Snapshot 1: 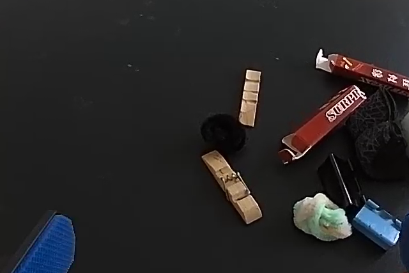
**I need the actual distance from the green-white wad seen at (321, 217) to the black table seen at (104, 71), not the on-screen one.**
21.1 cm.

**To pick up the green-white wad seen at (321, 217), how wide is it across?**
3.1 cm.

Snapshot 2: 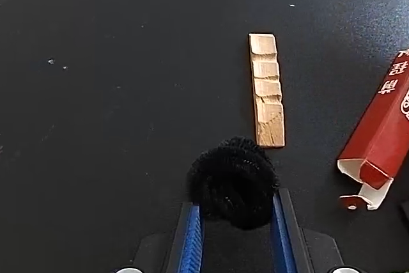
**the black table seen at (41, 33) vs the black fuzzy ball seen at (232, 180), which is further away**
The black table.

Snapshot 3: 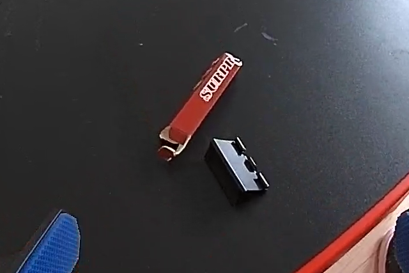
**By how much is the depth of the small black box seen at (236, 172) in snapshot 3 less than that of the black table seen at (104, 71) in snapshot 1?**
8.9 cm.

